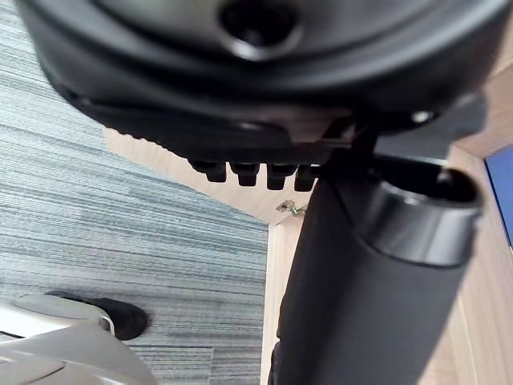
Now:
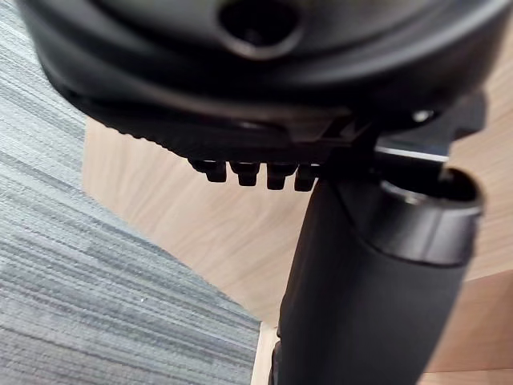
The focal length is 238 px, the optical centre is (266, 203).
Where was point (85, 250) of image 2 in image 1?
[128, 194]
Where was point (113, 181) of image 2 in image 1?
[127, 139]
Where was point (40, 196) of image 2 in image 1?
[83, 161]
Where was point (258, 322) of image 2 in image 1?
[266, 224]
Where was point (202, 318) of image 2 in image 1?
[223, 227]
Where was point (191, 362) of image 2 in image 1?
[220, 254]
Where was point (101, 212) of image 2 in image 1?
[128, 165]
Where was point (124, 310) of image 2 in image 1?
[167, 228]
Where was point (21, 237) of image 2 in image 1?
[83, 192]
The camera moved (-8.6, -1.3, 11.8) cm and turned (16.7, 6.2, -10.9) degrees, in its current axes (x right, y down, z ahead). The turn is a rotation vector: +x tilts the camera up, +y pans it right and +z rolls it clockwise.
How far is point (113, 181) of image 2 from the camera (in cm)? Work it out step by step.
Same point in image 1: (127, 139)
Lens distortion: small
Corrected for the turn = (127, 139) rotated by (-16.7, -6.2, 10.9) degrees = (107, 180)
Shift in x = 107 - 113 = -6 px, too small to triangulate
Depth ≈ 34.8 cm
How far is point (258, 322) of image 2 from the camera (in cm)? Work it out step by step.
Same point in image 1: (266, 224)
Lens distortion: small
Corrected for the turn = (266, 224) rotated by (-16.7, -6.2, 10.9) degrees = (228, 295)
Shift in x = 228 - 258 = -30 px
Pixels from centre = 228 - 266 = -38 px
Depth = (focal length * move right - pixels from centre * move ahead) / shift = (238 * (-8.6) - (-38) * 11.8) / (-30) = (-2046.8 - (-448.4)) / (-30) = -1598.4 / (-30) = 53.3 cm
